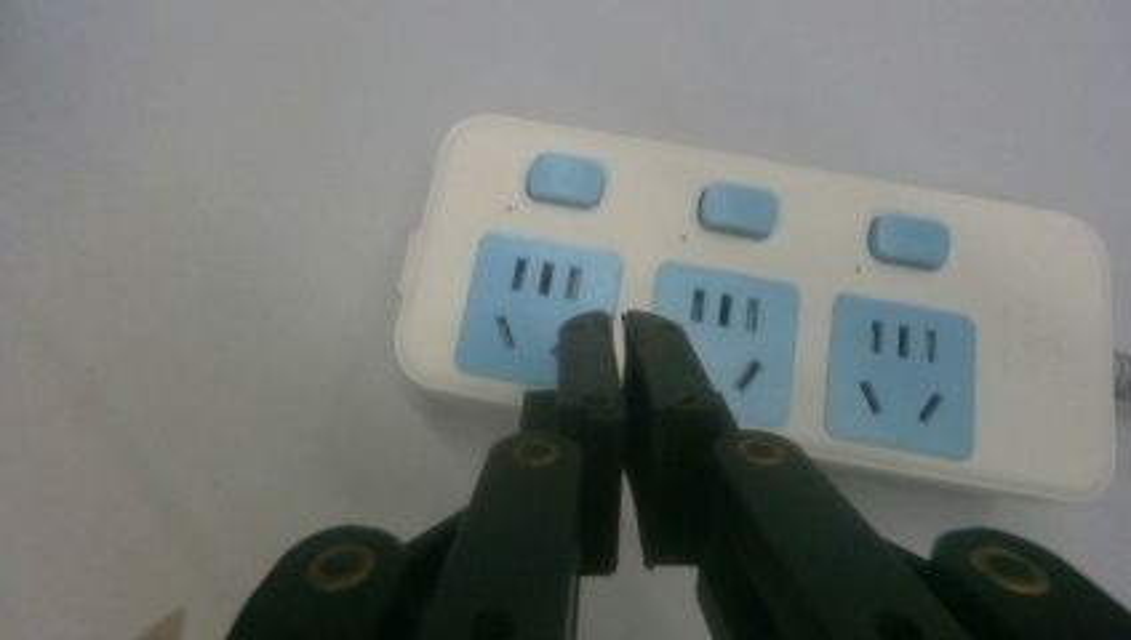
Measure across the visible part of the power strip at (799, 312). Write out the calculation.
Real span: about 16.8 cm
Endpoints: (410, 241), (1111, 369)
Span in the image = sqrt((1111 - 410)^2 + (369 - 241)^2) = 713 px
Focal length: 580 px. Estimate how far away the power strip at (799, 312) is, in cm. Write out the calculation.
Depth = focal length * real span / span in the image = 580 * 16.8 / 713 = 13.7 cm
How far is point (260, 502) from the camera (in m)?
0.15
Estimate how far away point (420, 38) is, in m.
0.18
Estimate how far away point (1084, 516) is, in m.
0.16
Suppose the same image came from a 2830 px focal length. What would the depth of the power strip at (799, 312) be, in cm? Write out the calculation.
Depth = focal length * real span / span in the image = 2830 * 16.8 / 713 = 66.7 cm
